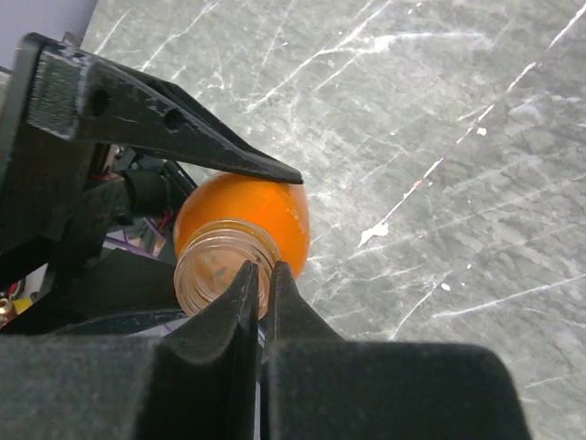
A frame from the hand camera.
Prompt: Can you tell how far the point at (57,237) is from the camera (meters)? A rough figure will do.
Response: 0.14

Prompt: Identify the one closer to the camera: the point at (387,294) or the point at (57,142).
Response: point at (57,142)

Prompt: Give me the depth of the point at (505,187). I need it in meters. A rough figure will do.
Response: 0.34

Prompt: need distance the point at (576,407) to the point at (130,178)
I need it in meters. A rough figure will do.
Response: 0.50

Prompt: I'd like to know how much farther the point at (130,178) is than the point at (576,407) from where the camera is. I need it in meters. A rough figure will do.
Response: 0.13

Prompt: The point at (387,294) to the point at (57,237), how far (meters)? A rough figure will do.
Response: 0.32

